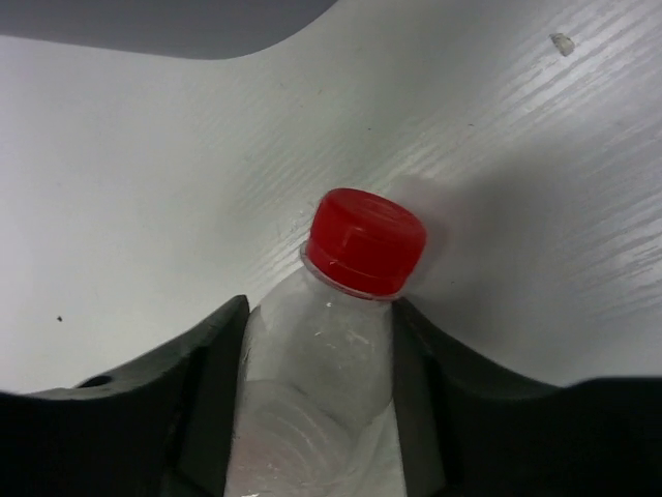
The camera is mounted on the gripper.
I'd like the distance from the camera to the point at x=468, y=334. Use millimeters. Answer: ~144 millimetres
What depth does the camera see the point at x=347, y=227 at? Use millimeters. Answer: ~116 millimetres
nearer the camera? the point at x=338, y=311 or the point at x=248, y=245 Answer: the point at x=338, y=311
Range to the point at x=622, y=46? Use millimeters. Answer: ~108 millimetres
